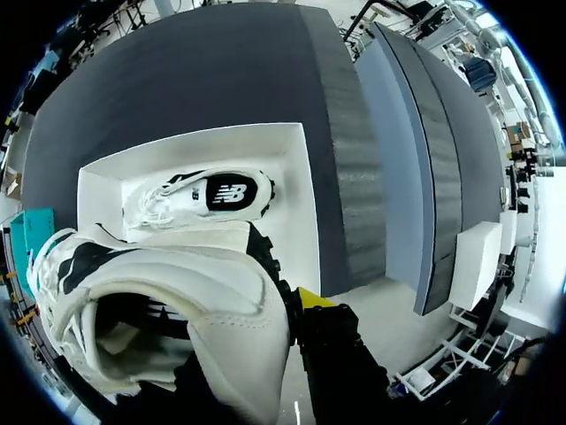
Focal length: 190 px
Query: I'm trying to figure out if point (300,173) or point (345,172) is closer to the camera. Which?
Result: Point (300,173)
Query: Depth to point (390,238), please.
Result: 43.0 cm
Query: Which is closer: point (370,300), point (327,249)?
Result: Point (327,249)
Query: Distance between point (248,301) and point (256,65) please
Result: 48.5 cm
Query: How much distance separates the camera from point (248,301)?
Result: 6.9 cm
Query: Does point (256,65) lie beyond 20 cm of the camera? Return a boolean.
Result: True
